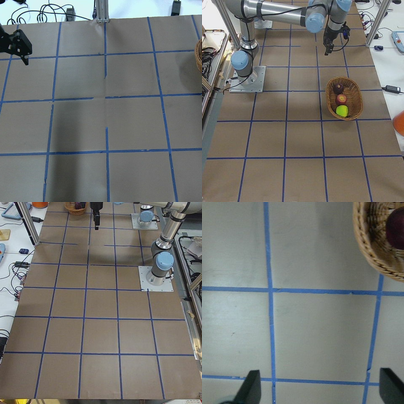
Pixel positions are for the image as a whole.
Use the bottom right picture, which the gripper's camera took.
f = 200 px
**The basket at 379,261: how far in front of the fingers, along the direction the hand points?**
7.2 inches along the approach axis.

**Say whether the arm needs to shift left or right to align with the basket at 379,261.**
Right, judging by the image.

